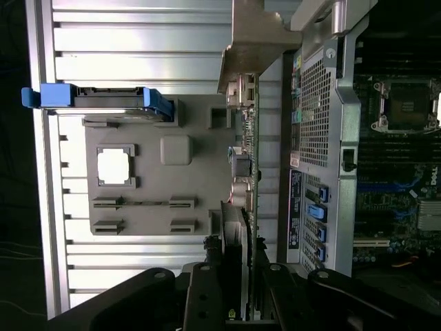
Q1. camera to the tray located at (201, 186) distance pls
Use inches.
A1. 16.0in

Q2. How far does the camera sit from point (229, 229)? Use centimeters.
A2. 13.5cm

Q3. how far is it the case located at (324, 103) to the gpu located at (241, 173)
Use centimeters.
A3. 17.6cm

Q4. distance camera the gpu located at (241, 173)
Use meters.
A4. 0.142m

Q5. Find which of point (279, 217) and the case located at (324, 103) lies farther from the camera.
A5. point (279, 217)

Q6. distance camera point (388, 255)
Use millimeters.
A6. 401mm

